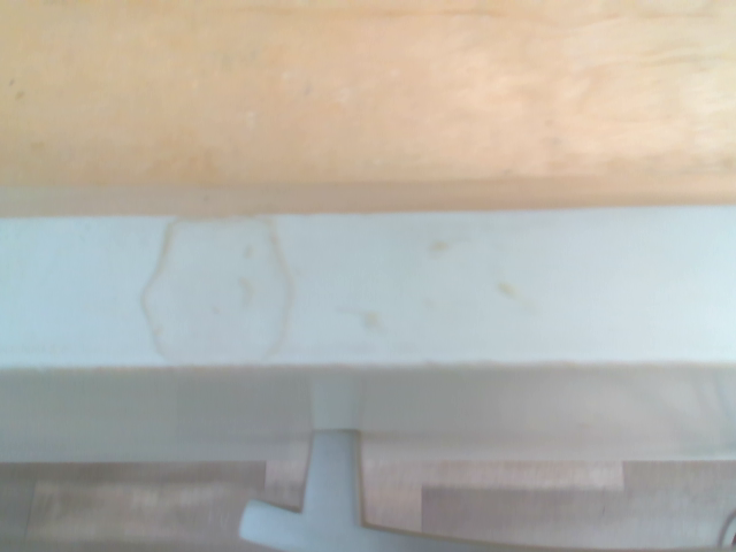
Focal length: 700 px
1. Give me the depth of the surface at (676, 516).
I'd say 86.2 centimetres.
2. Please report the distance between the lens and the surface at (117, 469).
Approximately 90.5 centimetres.
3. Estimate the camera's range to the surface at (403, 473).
That's 89.3 centimetres.
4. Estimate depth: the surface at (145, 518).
Roughly 88.3 centimetres.
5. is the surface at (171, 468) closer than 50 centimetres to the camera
no
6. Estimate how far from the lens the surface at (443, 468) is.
Around 89.4 centimetres.
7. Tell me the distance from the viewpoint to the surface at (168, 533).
Roughly 87.5 centimetres.
